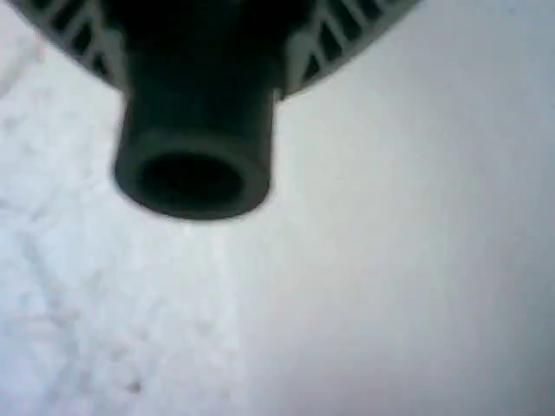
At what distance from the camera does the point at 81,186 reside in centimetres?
20.6

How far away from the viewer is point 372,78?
7.06 inches

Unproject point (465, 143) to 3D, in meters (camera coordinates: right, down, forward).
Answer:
(0.087, -0.032, 0.191)

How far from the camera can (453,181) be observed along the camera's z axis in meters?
0.200

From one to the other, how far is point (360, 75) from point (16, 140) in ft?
0.566

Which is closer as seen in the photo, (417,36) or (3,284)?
(417,36)

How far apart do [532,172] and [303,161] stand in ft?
0.376

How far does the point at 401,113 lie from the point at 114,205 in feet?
0.511

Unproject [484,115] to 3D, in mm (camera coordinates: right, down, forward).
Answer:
(93, -44, 185)

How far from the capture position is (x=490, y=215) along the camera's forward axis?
208 millimetres

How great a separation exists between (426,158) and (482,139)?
27mm

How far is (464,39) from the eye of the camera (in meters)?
0.171

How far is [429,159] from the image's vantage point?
0.196m

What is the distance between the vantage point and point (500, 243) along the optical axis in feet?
0.709

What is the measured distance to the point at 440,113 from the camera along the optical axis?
7.29 inches

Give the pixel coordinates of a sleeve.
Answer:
(195, 113)
